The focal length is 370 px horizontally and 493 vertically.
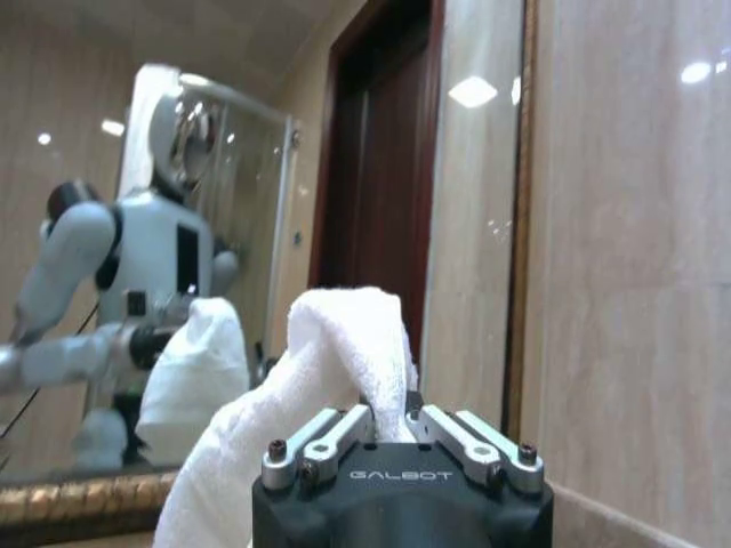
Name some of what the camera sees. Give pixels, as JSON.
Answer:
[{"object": "wall tiles", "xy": [640, 206]}]

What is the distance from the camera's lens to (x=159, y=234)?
33.82 inches

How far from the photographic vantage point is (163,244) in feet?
2.83

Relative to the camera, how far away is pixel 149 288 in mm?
836

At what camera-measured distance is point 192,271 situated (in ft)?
2.98
